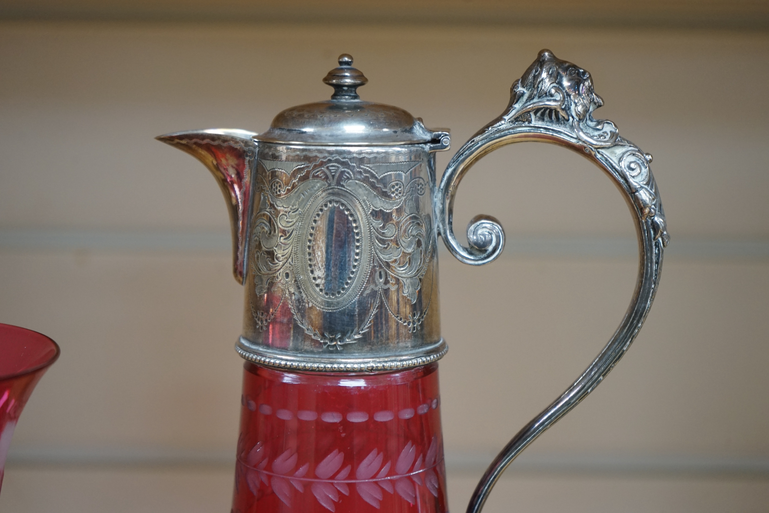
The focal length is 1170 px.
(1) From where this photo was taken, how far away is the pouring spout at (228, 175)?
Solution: Around 20.4 inches.
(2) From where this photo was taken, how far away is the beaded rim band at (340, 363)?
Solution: Around 19.1 inches.
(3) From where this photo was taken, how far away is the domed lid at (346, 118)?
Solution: Around 19.1 inches.
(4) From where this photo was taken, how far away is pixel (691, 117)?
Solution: Around 26.1 inches.
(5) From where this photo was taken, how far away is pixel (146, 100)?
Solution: Around 25.9 inches.
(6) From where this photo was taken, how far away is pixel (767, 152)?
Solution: Around 26.1 inches.
